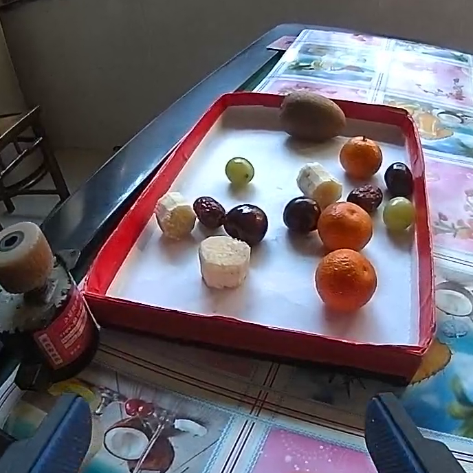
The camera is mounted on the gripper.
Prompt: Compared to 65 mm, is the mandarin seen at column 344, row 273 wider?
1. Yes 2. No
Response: 2

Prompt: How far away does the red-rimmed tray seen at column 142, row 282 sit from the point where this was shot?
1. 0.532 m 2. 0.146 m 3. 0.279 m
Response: 3

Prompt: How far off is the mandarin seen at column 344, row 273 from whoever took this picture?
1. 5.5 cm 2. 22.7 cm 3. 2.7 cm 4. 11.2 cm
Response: 2

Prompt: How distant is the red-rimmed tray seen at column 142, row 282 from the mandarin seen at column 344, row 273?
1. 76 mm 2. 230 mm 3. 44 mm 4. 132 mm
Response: 4

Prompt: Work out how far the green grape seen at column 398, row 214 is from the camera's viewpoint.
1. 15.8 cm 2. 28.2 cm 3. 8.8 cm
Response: 2

